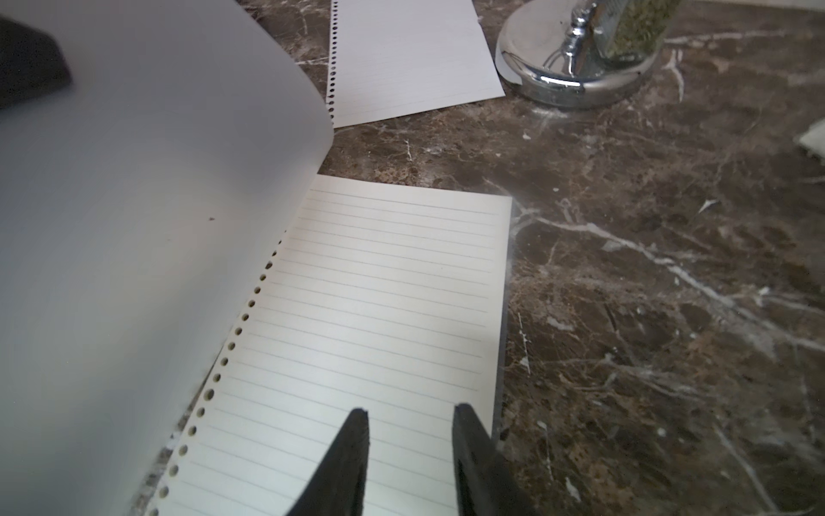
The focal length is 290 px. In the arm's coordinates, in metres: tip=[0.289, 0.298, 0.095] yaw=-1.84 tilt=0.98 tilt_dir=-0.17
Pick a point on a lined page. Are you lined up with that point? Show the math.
Lined page: pixel (410, 61)
Going straight down, the gripper lands at: (430, 424)
Gap right in the picture: about -0.014 m
Gap up in the picture: about 0.324 m
Picture right, in the arm's axes = (cos(yaw), sin(yaw)) = (cos(-1.84), sin(-1.84)) = (-0.266, -0.964)
Picture up, in the arm's axes = (-sin(yaw), cos(yaw)) = (0.964, -0.266)
Move = gap right * picture right + gap up * picture up = -0.014 * (-0.266, -0.964) + 0.324 * (0.964, -0.266) = (0.316, -0.073) m
Target = tip + move = (0.289, 0.298) + (0.316, -0.073) = (0.605, 0.225) m
Distance to move = sqrt(0.316^2 + (-0.073)^2) = 0.324 m
Lined up (within 0.02 m)? 0.324 >= 0.02, so no
